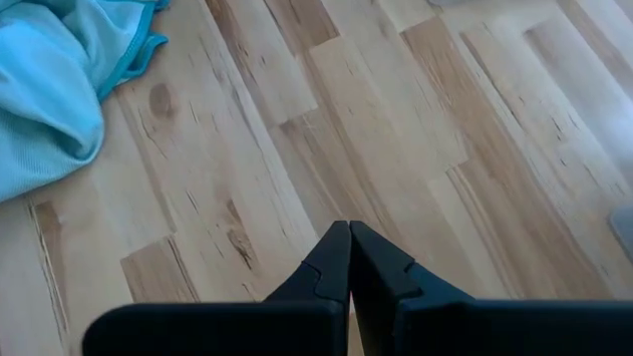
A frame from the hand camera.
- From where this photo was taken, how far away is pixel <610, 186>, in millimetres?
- Depth: 237 millimetres.
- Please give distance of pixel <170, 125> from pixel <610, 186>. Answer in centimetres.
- I get 33.4 centimetres.
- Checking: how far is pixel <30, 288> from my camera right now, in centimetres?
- That's 22.5 centimetres.
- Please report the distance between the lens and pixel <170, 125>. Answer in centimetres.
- Roughly 25.2 centimetres.
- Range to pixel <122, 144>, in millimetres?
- 249 millimetres or so.
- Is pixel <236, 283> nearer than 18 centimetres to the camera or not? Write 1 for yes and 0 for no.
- 0
